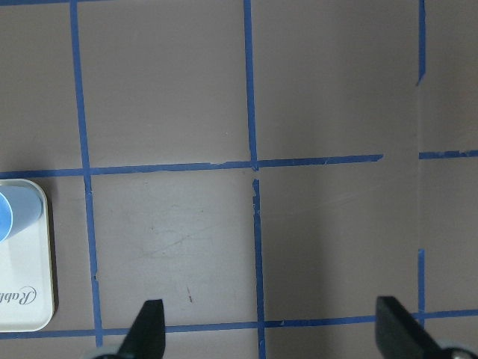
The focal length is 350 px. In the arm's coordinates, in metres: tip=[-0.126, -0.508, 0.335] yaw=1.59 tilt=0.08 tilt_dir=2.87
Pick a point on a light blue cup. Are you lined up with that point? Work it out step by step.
Light blue cup: at (20, 203)
Where the gripper would land: (246, 211)
Offset right in the image ≈ -0.287 m
Offset up in the image ≈ 0.024 m
Image right, in the arm's axes = (cos(yaw), sin(yaw)) = (cos(1.59), sin(1.59)) = (-0.019, 1.000)
Image up, in the arm's axes = (-sin(yaw), cos(yaw)) = (-1.000, -0.019)
Move = offset right × image right + offset up × image up = -0.287 × (-0.019, 1.000) + 0.024 × (-1.000, -0.019) = (-0.019, -0.287) m
Target = tip + move = (-0.126, -0.508) + (-0.019, -0.287) = (-0.145, -0.795) m
Distance to move = √((-0.019)² + (-0.287)²) = 0.288 m
Lined up (within 0.02 m)? 0.288 ≥ 0.02, so no
